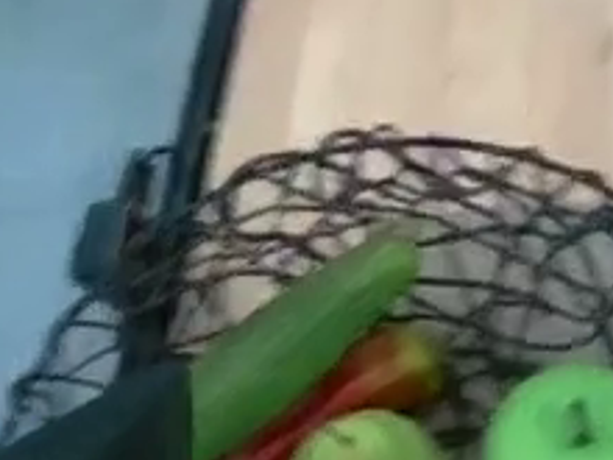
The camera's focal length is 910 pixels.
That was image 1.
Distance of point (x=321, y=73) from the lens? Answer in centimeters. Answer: 55.3
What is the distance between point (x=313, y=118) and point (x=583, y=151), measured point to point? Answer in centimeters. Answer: 16.3
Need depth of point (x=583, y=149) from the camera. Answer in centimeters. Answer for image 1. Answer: 46.0
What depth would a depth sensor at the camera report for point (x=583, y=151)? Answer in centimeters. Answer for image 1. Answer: 45.9
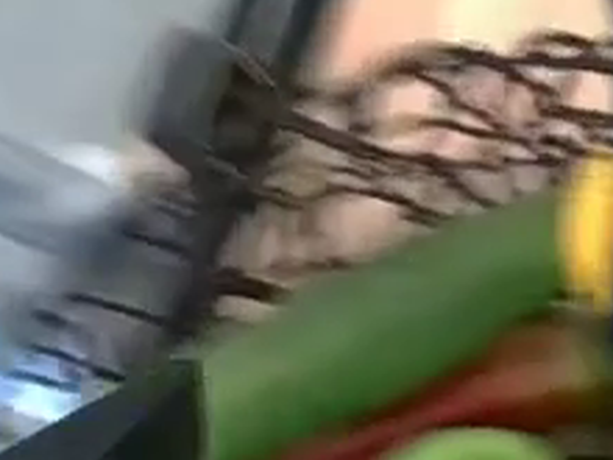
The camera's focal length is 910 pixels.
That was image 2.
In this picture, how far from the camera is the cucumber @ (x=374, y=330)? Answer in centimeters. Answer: 27.0
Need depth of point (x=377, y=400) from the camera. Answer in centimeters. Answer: 27.5
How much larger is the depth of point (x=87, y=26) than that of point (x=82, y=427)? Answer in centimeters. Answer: 151.4
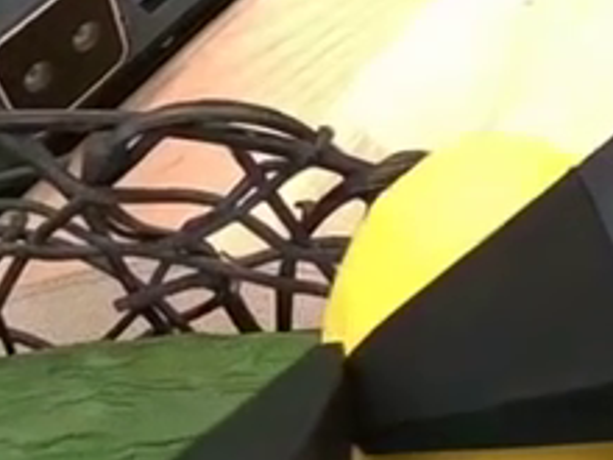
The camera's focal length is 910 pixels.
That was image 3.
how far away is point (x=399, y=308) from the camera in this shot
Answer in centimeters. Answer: 10.6
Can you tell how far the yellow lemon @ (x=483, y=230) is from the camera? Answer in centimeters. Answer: 10.7
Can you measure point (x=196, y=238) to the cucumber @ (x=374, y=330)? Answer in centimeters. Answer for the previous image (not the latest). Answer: 10.9
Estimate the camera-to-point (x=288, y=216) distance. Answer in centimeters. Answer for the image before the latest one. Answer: 36.7
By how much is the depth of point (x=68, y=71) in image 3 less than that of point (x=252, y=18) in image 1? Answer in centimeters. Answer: 33.3
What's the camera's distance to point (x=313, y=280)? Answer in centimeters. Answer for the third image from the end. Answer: 39.7
